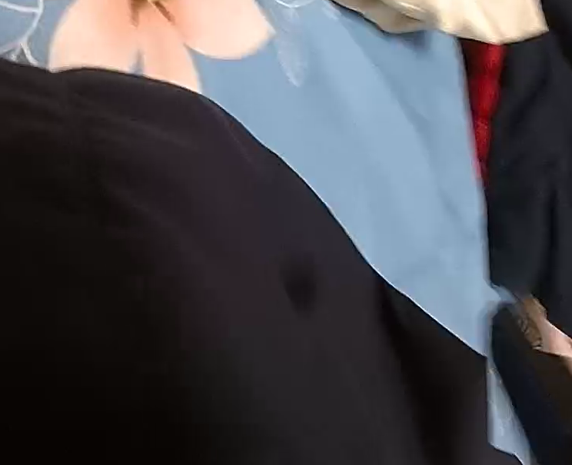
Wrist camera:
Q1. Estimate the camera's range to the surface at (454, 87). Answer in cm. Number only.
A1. 36.1

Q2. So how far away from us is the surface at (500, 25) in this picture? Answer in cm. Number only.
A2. 25.6

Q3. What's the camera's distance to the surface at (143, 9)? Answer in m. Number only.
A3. 0.145

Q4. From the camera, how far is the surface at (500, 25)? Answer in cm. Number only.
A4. 25.5

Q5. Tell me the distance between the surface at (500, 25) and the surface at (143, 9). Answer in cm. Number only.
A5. 22.0

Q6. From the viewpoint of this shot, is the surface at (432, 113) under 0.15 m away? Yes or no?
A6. no

